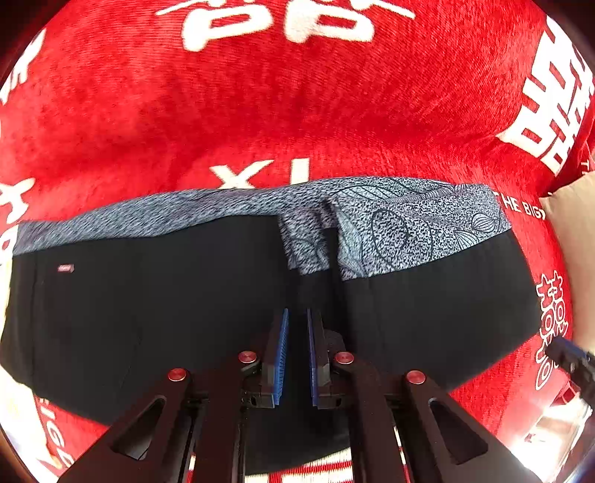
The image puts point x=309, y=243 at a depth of fourteen centimetres.
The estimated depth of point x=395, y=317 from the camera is thirteen centimetres.
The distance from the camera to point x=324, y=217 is fifteen centimetres.
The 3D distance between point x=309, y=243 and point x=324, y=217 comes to two centimetres.
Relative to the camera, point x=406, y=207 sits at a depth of fifteen centimetres.
